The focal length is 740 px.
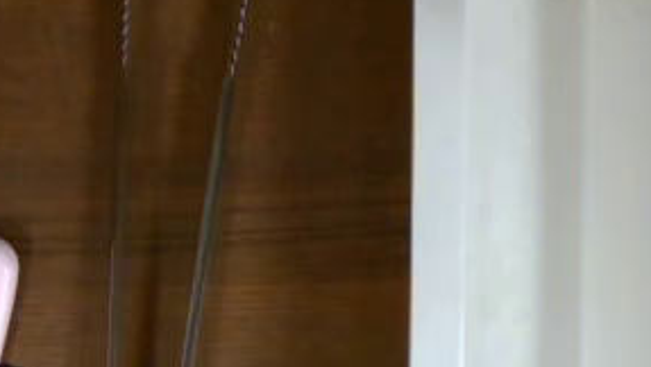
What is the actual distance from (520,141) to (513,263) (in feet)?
0.15

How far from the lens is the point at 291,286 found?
0.27 meters

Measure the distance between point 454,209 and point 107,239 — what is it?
0.397 feet

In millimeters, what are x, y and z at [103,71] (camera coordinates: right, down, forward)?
(-76, -39, 260)

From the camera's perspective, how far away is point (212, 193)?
26.4 centimetres

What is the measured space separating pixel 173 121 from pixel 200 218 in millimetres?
36

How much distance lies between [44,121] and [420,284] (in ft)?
0.46

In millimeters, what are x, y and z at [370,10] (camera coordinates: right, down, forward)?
(17, -64, 268)

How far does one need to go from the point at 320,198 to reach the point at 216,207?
0.121 ft

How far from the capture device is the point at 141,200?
0.862ft

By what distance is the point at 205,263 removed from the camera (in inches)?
10.45

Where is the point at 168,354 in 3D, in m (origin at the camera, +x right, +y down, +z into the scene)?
(-0.054, 0.059, 0.265)

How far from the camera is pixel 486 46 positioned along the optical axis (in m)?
0.27

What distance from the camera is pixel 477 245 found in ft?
0.90

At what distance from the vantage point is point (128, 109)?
0.857ft

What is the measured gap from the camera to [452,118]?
222mm

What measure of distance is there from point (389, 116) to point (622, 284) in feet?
0.34

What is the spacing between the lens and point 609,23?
265mm
